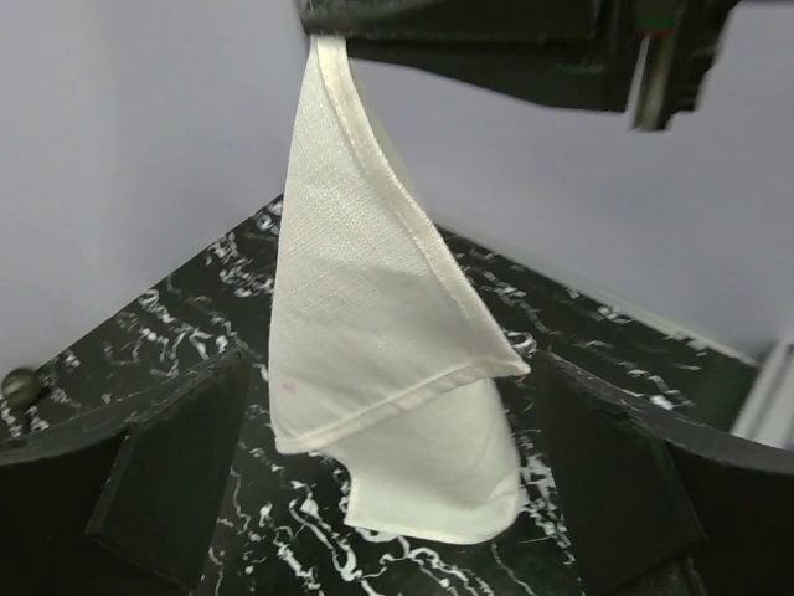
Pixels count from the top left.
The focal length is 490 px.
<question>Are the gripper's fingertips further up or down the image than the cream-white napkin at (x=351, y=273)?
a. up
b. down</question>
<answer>b. down</answer>
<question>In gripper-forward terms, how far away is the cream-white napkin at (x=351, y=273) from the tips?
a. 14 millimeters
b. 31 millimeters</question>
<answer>b. 31 millimeters</answer>
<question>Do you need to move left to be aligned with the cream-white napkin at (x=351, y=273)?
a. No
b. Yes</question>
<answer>b. Yes</answer>
